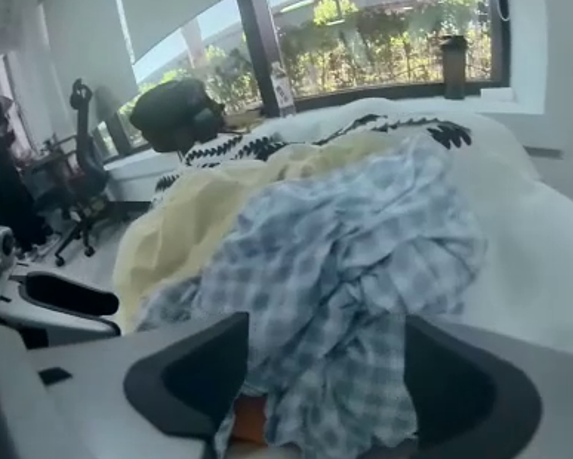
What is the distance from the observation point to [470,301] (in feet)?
0.494

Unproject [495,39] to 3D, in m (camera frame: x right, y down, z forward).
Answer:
(0.667, -0.617, 0.379)

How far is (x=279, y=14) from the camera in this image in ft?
2.190

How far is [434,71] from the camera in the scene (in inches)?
22.97

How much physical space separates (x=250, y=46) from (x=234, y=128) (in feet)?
1.115

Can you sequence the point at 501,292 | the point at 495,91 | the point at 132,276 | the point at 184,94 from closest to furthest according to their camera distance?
the point at 501,292
the point at 132,276
the point at 495,91
the point at 184,94

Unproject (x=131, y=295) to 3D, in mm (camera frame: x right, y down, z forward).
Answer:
(-213, 92, 279)

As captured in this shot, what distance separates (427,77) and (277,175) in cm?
80.1

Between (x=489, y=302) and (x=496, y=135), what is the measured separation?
27.5cm

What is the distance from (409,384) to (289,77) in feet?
3.441

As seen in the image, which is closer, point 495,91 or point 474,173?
point 474,173

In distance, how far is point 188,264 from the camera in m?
0.276

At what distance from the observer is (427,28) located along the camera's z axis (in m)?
0.502

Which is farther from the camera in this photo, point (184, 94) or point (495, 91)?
point (184, 94)

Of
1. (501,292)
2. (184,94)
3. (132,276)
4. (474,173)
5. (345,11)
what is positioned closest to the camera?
(501,292)

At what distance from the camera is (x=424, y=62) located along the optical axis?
58.4 cm

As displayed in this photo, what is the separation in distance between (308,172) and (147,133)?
947mm

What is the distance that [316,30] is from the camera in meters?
0.671

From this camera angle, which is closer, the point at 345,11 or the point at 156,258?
the point at 156,258

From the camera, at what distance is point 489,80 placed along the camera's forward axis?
1.536 feet

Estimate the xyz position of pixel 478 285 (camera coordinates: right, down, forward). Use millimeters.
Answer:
(169, 55, 155)

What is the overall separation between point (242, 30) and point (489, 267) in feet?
3.636

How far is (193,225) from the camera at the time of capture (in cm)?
28.0
